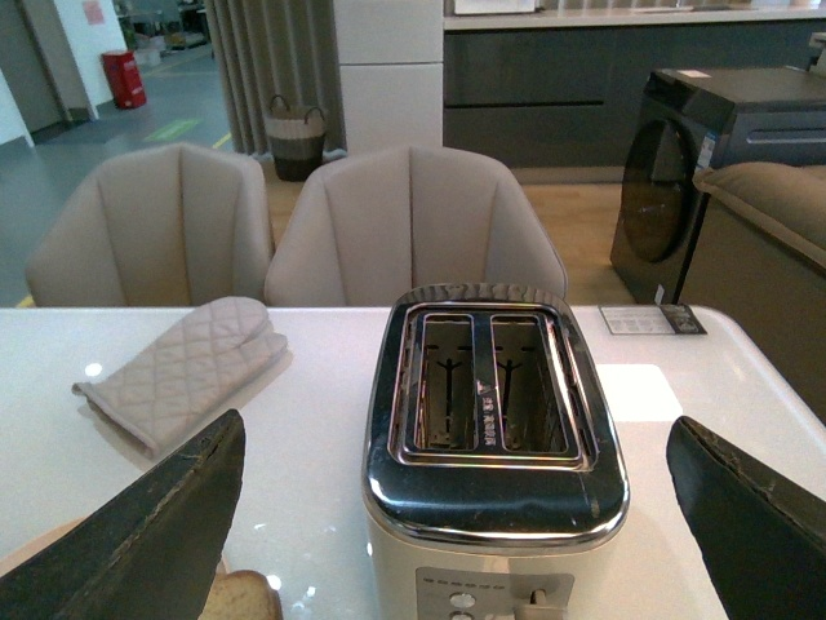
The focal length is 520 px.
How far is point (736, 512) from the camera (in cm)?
8.1
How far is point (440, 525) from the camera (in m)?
0.26
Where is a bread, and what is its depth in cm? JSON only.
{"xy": [241, 594], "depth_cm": 36.7}
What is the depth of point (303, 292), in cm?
86.8
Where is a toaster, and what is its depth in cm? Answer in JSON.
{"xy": [497, 494], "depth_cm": 27.3}
